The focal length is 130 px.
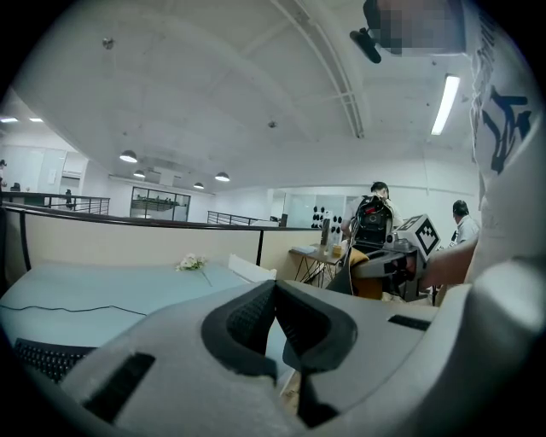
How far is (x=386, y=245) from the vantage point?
22.6cm

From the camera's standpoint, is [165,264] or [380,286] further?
[165,264]

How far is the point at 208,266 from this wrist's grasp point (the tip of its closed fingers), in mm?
847

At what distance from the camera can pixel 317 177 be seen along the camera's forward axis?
327.8 cm

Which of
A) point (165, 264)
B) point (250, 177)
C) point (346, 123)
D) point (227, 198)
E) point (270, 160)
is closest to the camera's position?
point (165, 264)

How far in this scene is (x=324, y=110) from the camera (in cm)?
226.6

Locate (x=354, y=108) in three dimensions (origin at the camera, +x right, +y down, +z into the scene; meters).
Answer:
(1.595, -2.094, 1.776)

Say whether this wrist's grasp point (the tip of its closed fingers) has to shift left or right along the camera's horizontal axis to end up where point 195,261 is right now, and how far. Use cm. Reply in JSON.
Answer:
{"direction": "left", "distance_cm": 46.7}

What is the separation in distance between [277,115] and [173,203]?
5757 millimetres

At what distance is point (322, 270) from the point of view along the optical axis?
2267 millimetres

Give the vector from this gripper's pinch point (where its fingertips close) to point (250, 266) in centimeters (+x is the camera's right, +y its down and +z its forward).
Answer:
(-14.2, 25.7, 65.0)

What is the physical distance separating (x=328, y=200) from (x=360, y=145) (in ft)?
8.252

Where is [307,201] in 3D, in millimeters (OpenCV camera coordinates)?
(1514, -677, 5311)

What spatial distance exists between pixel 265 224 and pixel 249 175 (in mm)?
2419

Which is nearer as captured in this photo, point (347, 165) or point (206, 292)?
point (206, 292)

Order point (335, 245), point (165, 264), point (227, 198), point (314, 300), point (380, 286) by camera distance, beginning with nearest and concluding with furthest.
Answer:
point (314, 300)
point (380, 286)
point (165, 264)
point (335, 245)
point (227, 198)

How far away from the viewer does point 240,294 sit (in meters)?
0.079

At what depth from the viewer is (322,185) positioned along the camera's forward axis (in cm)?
319.2

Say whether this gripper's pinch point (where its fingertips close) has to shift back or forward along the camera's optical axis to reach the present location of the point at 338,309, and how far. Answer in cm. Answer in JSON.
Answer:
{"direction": "back", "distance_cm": 5.3}

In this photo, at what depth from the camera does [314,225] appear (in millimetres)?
5072

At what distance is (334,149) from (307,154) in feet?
2.607

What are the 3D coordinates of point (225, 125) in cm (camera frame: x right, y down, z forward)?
(-133.8, -263.8, 313.6)

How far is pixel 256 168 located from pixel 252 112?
2.107m

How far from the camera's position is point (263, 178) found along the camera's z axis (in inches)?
173.22

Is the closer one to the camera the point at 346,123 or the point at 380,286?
the point at 380,286

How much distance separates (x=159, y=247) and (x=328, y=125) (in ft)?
12.918

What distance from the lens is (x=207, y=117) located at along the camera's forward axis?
2729mm
